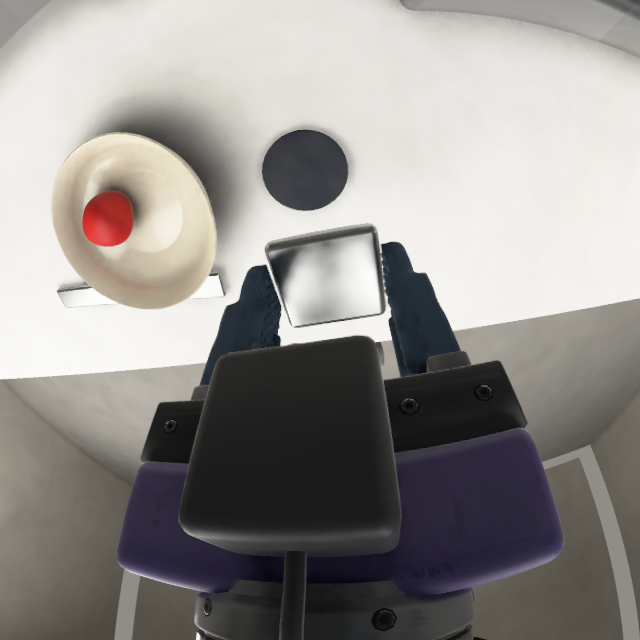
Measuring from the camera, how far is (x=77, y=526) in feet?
7.728

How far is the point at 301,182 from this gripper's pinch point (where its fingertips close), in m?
0.125

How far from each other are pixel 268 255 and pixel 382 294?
6.1 centimetres

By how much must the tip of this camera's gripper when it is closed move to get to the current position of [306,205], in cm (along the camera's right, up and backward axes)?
(-1.5, 7.5, -9.9)

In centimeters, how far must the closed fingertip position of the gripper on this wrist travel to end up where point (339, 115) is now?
14.6

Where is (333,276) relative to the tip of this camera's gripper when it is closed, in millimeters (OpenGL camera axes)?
(3, 0, 2)

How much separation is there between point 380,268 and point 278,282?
51 mm

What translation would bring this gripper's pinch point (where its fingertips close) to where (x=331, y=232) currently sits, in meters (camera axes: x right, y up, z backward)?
(0.001, 0.018, 0.015)

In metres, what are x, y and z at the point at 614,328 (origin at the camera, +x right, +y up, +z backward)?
(1.983, -0.057, -1.489)

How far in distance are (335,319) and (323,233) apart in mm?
50

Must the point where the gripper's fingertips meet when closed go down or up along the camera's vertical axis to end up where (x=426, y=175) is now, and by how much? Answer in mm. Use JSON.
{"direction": "up", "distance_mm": 101}

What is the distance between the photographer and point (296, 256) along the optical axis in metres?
0.147

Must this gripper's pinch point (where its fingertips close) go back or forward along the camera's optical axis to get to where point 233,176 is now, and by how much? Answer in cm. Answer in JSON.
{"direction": "forward", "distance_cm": 8.5}

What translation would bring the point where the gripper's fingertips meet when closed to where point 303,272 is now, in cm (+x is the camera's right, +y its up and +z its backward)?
(-1.2, 0.2, 0.4)

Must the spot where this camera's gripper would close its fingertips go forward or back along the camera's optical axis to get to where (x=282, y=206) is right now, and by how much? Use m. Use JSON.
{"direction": "forward", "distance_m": 0.105}

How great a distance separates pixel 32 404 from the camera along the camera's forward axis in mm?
2221

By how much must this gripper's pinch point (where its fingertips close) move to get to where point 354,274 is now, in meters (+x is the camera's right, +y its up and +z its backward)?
(0.013, 0.001, 0.003)

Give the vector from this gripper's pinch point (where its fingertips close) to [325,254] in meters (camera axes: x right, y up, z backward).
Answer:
(-0.001, 0.009, 0.010)

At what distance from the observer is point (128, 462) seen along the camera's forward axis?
2874 mm

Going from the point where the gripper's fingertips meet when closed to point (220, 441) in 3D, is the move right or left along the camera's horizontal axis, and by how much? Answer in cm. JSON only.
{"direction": "left", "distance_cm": 1.9}
